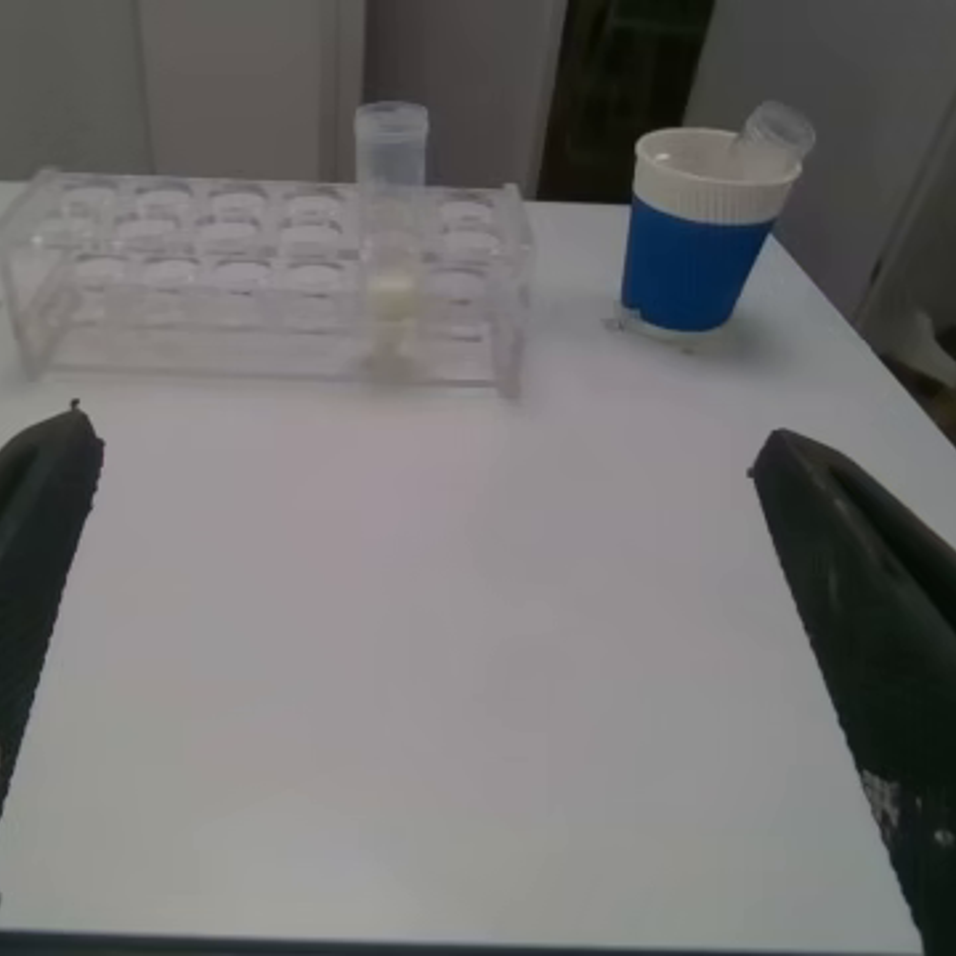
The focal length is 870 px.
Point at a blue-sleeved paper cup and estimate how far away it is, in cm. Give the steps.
Location: (707, 208)
Edge pixels: (644, 328), (729, 133)
Size in pixels = sqrt((729 - 644)^2 + (328 - 133)^2) = 213 px
True size ≈ 10.7 cm
Distance from the camera = focal length * true size / size in pixels = 870 * 10.7 / 213 = 43.7 cm
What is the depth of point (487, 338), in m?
0.41
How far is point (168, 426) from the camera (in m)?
0.39
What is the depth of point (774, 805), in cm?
25.4
